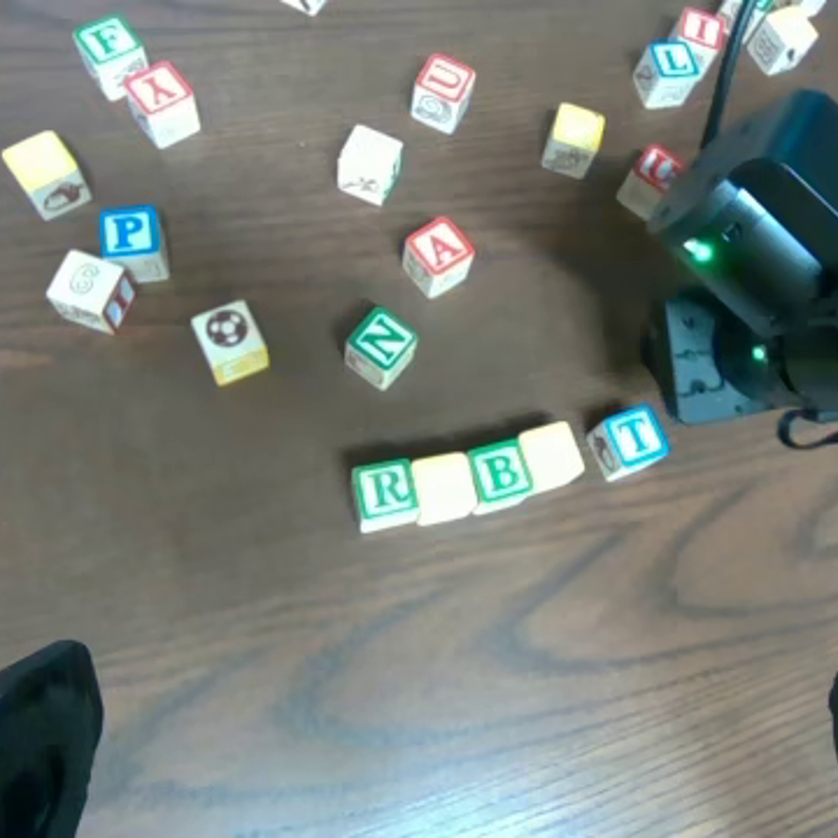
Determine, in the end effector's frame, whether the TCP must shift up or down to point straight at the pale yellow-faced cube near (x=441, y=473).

down

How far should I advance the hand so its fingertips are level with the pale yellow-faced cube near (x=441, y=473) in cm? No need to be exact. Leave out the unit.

27

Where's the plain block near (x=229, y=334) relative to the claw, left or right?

left

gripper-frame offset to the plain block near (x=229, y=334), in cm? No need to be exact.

12 to the left, 6 down and 31 forward

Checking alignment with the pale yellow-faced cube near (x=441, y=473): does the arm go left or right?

left

